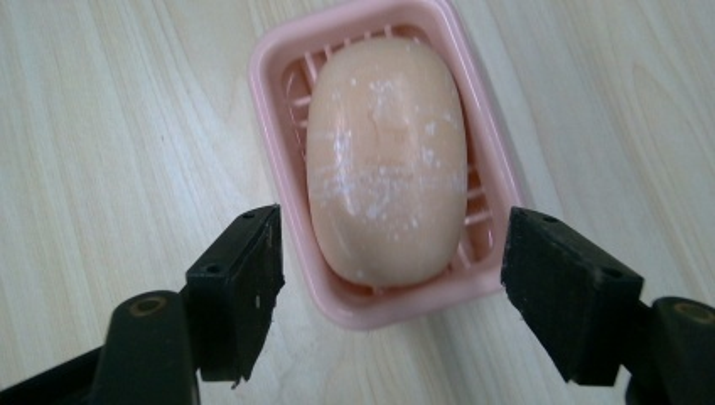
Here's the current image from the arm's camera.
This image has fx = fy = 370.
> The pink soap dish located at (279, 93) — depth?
14.1 cm
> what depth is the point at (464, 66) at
13.7 cm
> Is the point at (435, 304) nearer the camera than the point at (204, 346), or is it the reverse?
The point at (204, 346)
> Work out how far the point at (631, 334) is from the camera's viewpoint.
6.6 cm
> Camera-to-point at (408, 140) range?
12.3 cm
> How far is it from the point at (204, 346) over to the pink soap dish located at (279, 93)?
10.0 cm
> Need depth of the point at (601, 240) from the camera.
16.0 cm
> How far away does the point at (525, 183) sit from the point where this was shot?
16.4 cm
